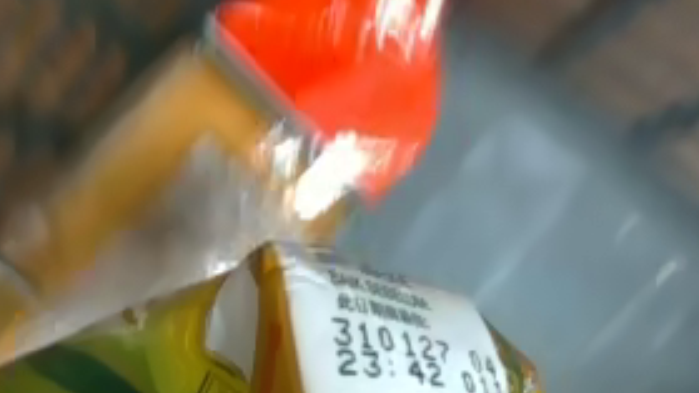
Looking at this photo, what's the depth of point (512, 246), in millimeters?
about 263 millimeters
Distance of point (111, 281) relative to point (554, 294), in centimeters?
about 13.9 centimeters
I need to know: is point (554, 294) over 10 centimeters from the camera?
yep
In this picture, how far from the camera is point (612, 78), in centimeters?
about 22.6 centimeters
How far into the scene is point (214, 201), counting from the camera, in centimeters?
about 21.4 centimeters
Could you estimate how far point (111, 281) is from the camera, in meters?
about 0.210 meters
